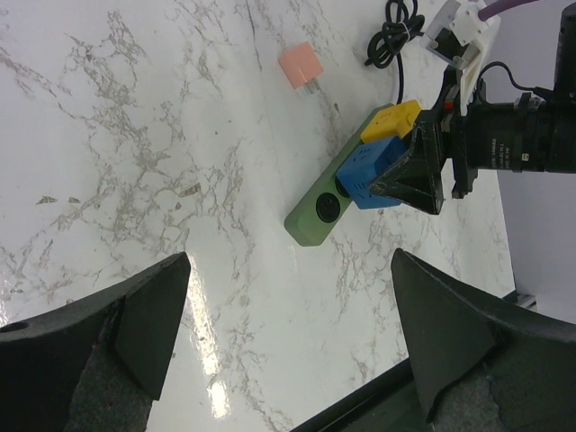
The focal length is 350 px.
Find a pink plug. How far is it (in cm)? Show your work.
Position in the image: (301, 65)
Opposite edges: (288, 78), (319, 61)
Span in pixels = sqrt((319 - 288)^2 + (78 - 61)^2) = 35 px
Physical span: about 4.4 cm
Distance from the camera = focal length * physical span / span in pixels = 350 * 4.4 / 35 = 44.0 cm
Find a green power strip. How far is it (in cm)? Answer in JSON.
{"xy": [322, 206], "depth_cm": 42.4}
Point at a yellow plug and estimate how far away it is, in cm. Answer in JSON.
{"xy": [394, 121], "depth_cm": 42.4}
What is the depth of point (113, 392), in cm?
8.8
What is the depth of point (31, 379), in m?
0.060
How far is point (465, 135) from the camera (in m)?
0.282
